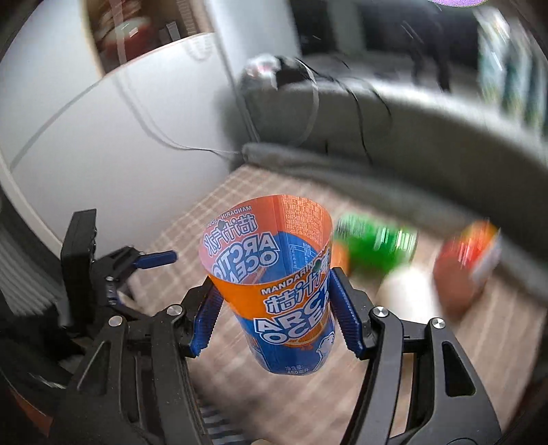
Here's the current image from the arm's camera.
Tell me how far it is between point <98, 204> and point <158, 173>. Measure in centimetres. About 17.9 cm
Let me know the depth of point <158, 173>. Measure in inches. About 18.3 in
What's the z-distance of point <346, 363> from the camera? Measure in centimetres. About 20.4 cm
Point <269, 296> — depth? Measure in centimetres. About 7.9 cm
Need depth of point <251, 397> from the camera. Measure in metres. About 0.195 m
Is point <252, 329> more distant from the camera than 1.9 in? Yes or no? Yes
